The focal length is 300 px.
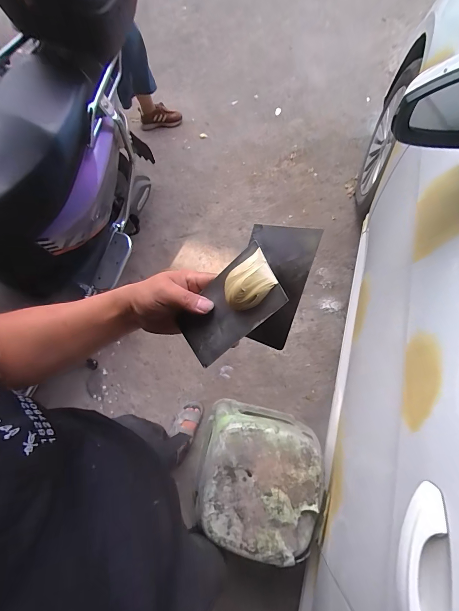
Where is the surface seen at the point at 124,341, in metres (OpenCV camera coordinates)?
(-0.505, 0.174, 1.420)

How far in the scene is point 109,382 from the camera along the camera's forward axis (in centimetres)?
140.9

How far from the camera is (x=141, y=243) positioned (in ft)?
5.918

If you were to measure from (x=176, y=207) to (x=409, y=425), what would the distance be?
5.412 feet

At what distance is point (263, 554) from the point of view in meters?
0.709

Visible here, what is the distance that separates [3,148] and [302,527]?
4.491 feet

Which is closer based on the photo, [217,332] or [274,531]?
[217,332]

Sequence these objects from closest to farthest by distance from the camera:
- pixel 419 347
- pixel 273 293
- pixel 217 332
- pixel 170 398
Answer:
pixel 273 293
pixel 217 332
pixel 419 347
pixel 170 398

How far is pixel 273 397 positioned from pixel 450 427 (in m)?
0.969

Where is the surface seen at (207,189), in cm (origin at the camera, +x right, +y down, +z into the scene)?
(-13.8, -72.3, 184.5)

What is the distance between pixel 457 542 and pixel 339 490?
42.6 cm

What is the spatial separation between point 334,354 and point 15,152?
4.756 feet

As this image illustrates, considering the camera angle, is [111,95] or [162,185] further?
[162,185]

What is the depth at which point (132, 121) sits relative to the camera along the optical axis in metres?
2.067

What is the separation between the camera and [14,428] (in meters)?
0.213

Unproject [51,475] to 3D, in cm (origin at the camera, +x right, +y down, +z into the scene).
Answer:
(-13.5, 12.9, 22.5)

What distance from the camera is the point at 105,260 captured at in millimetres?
1256

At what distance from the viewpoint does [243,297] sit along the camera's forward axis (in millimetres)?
312

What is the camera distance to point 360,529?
665mm

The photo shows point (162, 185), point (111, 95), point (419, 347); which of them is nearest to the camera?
point (419, 347)

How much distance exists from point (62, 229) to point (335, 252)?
132.2 centimetres

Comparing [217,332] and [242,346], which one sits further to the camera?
[242,346]

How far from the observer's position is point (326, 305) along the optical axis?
150.3cm
